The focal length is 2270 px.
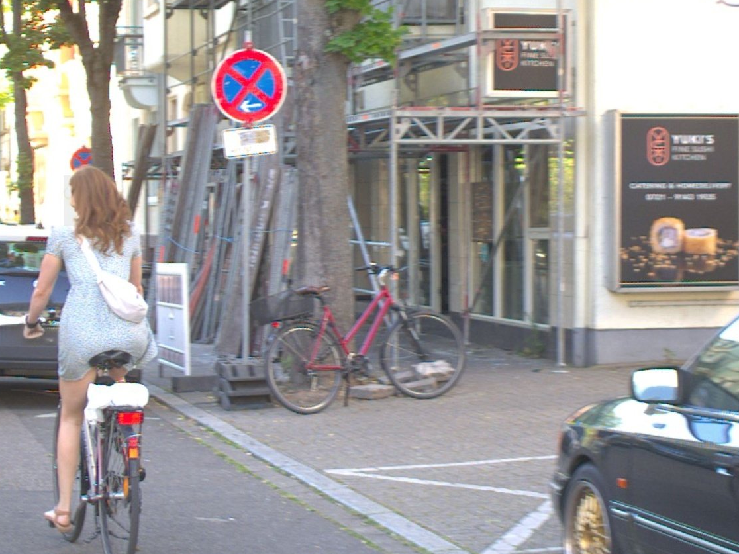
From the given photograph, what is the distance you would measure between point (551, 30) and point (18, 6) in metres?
33.0

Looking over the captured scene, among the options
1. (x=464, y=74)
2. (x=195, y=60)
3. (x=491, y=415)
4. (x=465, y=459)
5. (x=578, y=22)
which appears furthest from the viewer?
(x=195, y=60)

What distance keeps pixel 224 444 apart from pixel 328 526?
436 cm

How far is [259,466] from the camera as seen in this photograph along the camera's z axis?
14612 mm

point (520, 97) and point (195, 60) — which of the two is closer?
point (520, 97)

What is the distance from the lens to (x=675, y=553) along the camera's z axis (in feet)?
25.9

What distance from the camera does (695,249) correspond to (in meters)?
20.3

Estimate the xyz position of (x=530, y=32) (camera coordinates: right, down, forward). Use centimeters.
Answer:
(145, -219, 2046)

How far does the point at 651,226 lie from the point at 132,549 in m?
11.0

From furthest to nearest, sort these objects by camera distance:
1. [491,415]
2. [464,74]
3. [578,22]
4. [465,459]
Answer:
1. [464,74]
2. [578,22]
3. [491,415]
4. [465,459]

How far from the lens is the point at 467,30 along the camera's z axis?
24.5 m

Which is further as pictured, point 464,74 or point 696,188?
point 464,74

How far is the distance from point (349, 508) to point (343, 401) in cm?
511

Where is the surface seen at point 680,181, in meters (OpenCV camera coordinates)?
(2.75, -0.84, 20.18)

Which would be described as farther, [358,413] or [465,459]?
[358,413]

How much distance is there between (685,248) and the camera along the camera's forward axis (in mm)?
20269

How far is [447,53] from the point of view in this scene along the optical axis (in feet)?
70.6

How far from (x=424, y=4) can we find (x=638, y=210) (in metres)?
3.72

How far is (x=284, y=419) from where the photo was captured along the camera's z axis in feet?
57.3

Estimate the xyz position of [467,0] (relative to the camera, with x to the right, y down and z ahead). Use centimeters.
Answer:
(105, -296, 2443)

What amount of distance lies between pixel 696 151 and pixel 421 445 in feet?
19.5

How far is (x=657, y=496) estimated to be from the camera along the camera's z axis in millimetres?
8024

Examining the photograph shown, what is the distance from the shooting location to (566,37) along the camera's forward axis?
2005cm
